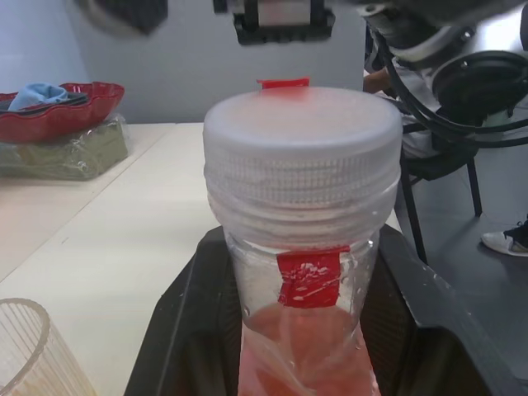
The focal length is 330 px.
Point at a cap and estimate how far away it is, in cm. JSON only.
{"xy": [272, 179], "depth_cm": 5.3}
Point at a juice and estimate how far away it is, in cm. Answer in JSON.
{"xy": [299, 352], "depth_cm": 7.4}
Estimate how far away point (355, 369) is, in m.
0.08
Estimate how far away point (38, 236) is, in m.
0.37
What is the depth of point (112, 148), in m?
0.52
